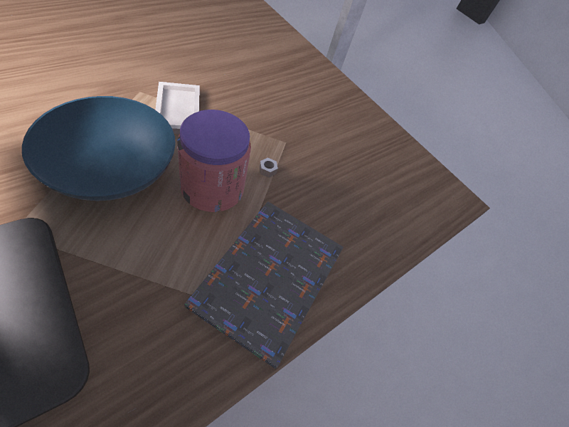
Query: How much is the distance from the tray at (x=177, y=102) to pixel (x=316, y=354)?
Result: 81.9 cm
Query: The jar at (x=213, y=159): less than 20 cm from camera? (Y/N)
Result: N
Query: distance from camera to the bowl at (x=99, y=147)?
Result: 49.5 cm
